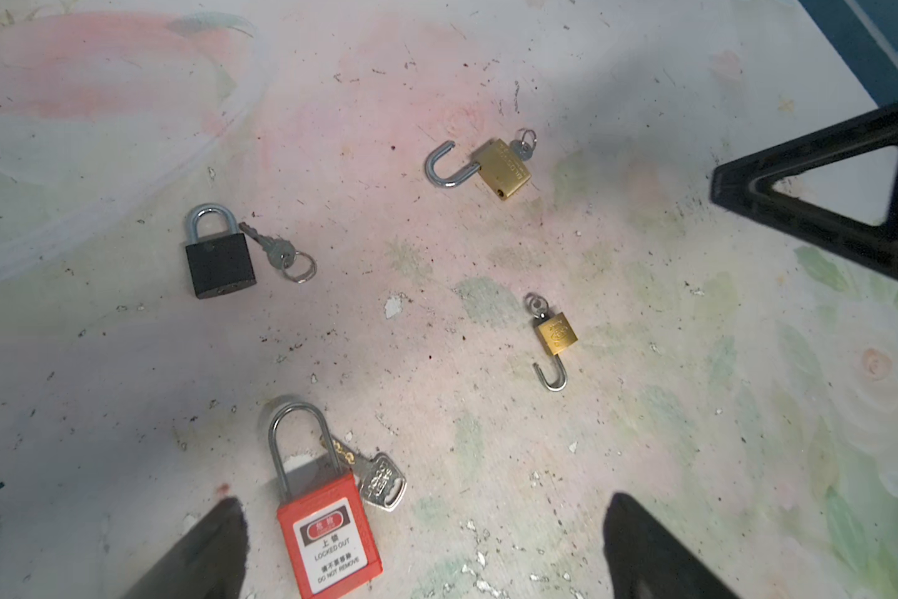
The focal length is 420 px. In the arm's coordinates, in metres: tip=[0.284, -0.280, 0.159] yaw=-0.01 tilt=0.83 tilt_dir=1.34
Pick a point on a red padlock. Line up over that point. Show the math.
Red padlock: pixel (327, 539)
Where the gripper would land: (353, 467)
Gap right in the picture ≈ -0.013 m
Gap up in the picture ≈ -0.028 m
Picture right, in the arm's axes = (cos(yaw), sin(yaw)) = (cos(-0.01), sin(-0.01)) = (1.000, -0.010)
Picture up, in the arm's axes = (-sin(yaw), cos(yaw)) = (0.010, 1.000)
Move = gap right × picture right + gap up × picture up = -0.013 × (1.000, -0.010) + (-0.028) × (0.010, 1.000) = (-0.013, -0.028) m
New position = tip + move = (0.284, -0.280) + (-0.013, -0.028) = (0.271, -0.308) m
Distance to move = √((-0.013)² + (-0.028)²) = 0.031 m
Lined up before the move (within 0.02 m)? 0.031 ≥ 0.02, so no
